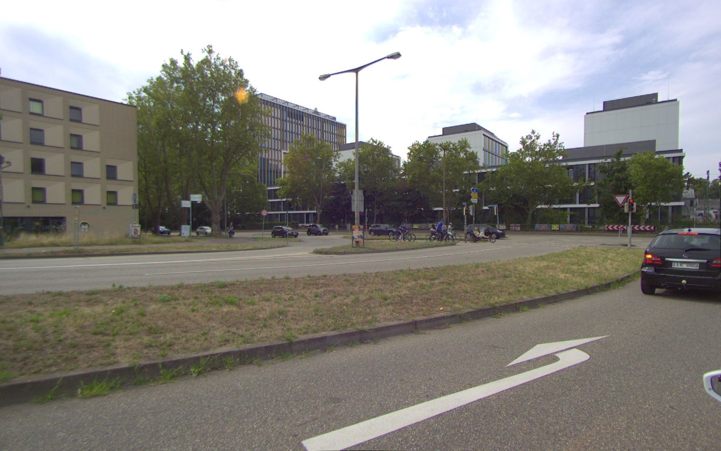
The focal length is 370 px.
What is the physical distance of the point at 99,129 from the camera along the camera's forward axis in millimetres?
40268

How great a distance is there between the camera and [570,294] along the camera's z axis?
8753 millimetres

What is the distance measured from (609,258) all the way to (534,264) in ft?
16.1

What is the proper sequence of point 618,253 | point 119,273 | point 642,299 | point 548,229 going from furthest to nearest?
point 548,229 > point 618,253 > point 119,273 > point 642,299

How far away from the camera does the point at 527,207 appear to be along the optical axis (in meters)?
50.6

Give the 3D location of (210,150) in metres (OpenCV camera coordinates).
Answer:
(-17.40, -8.55, 42.07)

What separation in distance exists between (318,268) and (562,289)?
6.60 m

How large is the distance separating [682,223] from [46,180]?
66964 millimetres

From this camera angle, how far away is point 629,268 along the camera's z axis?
1279cm

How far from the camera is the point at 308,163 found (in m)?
69.3

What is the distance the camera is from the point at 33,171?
36.1 meters

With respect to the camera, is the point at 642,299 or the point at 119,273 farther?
the point at 119,273

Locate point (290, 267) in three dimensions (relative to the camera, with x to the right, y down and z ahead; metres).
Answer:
(-2.30, 1.18, 11.73)

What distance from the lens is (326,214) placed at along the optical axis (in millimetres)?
66795

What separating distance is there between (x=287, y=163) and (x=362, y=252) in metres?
48.4

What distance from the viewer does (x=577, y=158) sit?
6326 cm

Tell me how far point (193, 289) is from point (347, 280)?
3.00 m

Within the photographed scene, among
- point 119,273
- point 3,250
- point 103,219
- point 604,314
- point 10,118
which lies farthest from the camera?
point 103,219

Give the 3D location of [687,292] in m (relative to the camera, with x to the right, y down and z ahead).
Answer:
(7.95, 1.51, 9.05)

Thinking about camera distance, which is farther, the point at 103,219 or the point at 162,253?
the point at 103,219

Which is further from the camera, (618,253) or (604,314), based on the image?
(618,253)

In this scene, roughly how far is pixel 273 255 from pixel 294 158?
4919cm

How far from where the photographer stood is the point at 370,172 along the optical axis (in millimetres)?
59409
